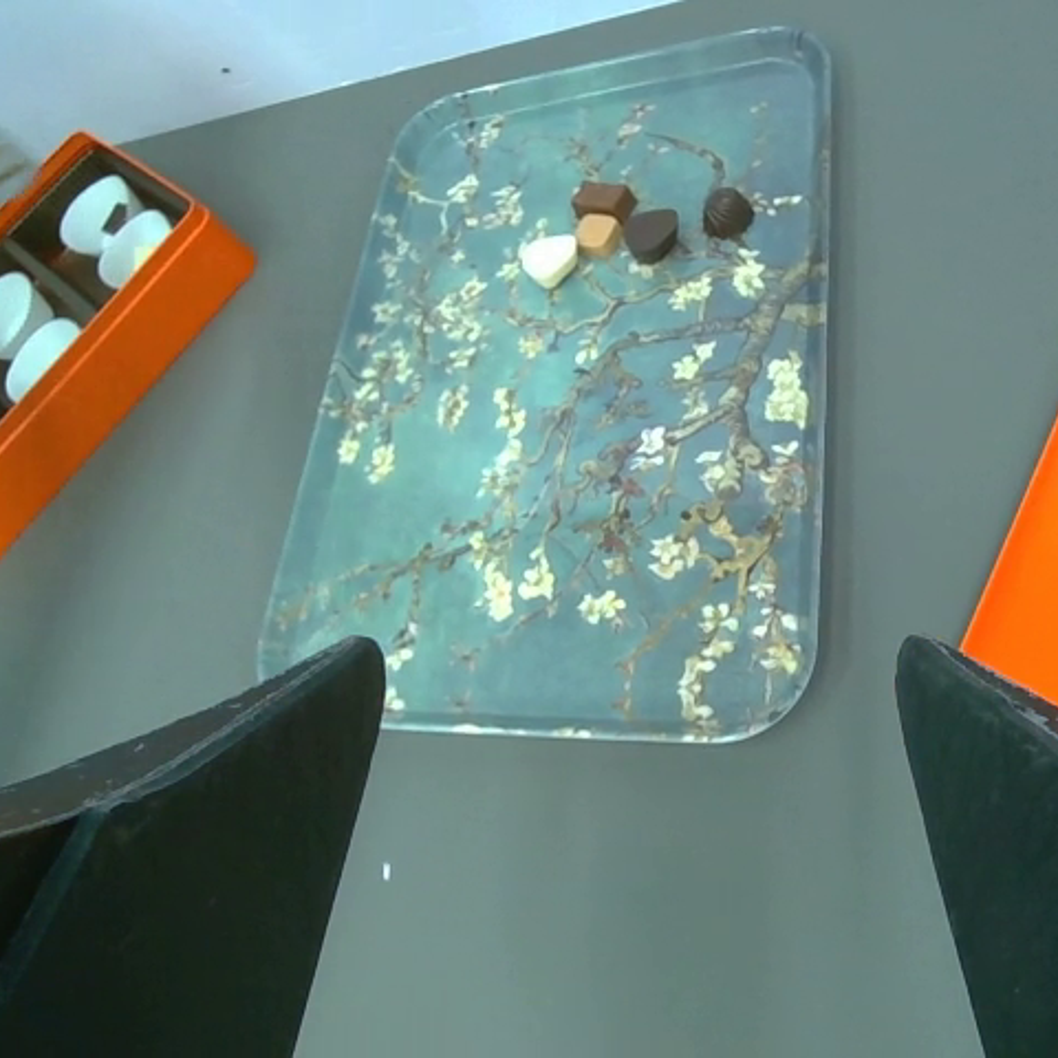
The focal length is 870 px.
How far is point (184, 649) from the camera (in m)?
0.515
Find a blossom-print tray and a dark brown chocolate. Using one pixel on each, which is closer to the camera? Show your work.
Blossom-print tray: at (558, 501), depth ≈ 46.7 cm
Dark brown chocolate: at (611, 199), depth ≈ 52.0 cm
Comparison: 46.7 < 52.0
Closer: blossom-print tray
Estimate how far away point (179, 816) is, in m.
0.084
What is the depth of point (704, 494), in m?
0.442
